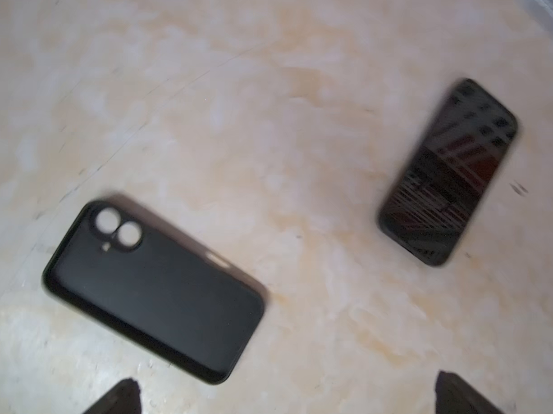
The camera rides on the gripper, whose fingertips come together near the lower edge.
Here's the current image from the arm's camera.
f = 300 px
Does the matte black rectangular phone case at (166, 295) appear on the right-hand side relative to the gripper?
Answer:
Nope
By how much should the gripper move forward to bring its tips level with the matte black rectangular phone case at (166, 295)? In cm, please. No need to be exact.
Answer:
12
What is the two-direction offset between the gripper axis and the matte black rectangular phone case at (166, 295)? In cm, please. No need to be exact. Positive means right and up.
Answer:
(-9, -6)
